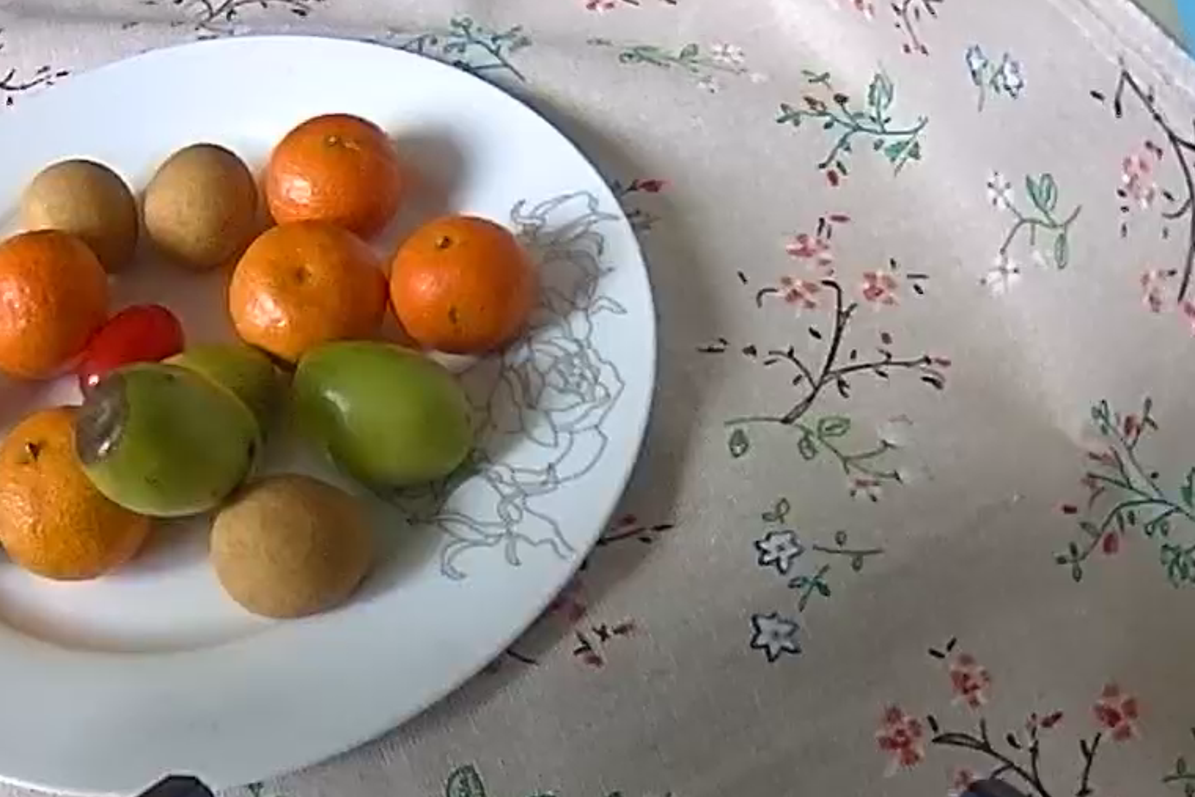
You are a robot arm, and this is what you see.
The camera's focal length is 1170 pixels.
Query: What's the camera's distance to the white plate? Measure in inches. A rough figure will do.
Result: 8
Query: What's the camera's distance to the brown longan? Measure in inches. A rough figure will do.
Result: 8
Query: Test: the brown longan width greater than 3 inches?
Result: No
